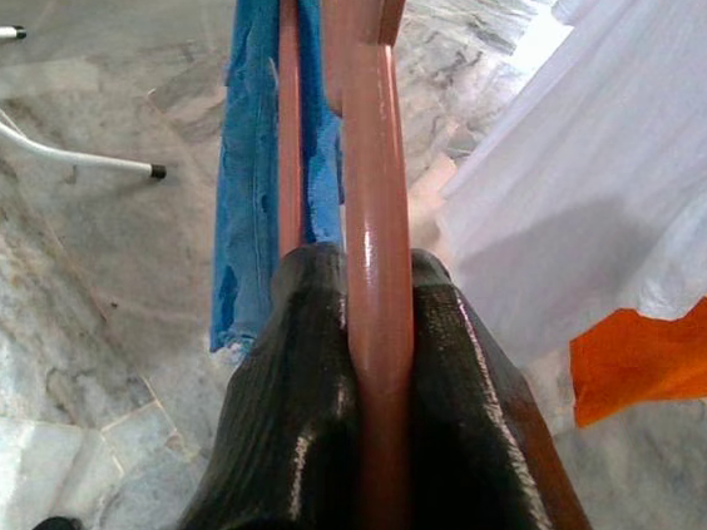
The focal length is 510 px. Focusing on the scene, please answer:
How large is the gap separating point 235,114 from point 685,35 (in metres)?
0.616

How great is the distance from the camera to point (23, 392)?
76.2cm

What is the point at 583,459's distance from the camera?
0.870 meters

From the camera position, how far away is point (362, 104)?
0.071 m

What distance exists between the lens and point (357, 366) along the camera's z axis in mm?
63

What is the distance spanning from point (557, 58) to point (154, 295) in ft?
2.482

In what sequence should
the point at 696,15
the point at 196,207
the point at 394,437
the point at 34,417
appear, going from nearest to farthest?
1. the point at 394,437
2. the point at 696,15
3. the point at 34,417
4. the point at 196,207

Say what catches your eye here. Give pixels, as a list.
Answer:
- hanger bar (375, 280)

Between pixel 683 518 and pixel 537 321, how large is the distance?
42.2cm

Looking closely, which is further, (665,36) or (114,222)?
(114,222)

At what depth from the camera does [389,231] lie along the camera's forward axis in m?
0.066

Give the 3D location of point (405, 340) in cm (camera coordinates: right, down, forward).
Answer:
(0.6, 0.9, 6.3)

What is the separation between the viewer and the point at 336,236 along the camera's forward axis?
11.3cm

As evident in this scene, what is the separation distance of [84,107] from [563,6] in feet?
3.142

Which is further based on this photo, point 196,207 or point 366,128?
point 196,207

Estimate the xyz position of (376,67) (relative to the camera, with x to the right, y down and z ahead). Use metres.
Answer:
(0.003, -0.028, 0.072)

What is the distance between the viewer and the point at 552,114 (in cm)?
76.2

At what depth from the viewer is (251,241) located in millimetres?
137
